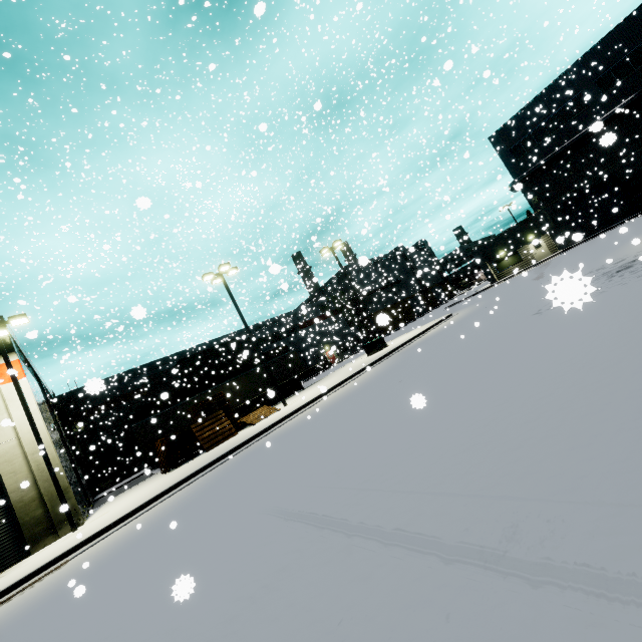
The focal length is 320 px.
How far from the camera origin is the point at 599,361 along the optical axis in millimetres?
4453

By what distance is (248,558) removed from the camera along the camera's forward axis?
409cm

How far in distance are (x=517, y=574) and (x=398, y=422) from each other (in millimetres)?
4295

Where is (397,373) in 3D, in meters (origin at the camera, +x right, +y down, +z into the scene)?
(2.94, 2.01, 12.28)

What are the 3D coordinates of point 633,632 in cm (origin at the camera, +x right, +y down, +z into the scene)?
(145, 145, 149)

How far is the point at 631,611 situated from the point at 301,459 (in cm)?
636

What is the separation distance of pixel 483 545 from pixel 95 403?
1648 inches

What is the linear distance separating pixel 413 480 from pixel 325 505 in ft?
4.46

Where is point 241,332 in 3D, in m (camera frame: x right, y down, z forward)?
(-11.58, 1.67, 46.59)

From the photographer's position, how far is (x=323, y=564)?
3193 mm

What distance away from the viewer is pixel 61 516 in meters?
14.5

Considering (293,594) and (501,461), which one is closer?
(293,594)

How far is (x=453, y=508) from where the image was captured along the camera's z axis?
3.01 m

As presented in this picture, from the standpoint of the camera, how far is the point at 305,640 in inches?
94.8

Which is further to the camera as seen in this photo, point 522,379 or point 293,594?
point 522,379

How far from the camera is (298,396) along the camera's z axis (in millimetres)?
23094

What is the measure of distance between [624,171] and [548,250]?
8.95m

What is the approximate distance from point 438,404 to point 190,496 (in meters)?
8.19

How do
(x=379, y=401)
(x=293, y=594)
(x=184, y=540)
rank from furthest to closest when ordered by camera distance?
(x=379, y=401), (x=184, y=540), (x=293, y=594)

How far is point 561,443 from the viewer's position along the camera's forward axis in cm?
311

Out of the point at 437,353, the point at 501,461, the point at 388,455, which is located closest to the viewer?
the point at 501,461

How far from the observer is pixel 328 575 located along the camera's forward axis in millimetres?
2998

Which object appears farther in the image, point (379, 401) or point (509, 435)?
point (379, 401)
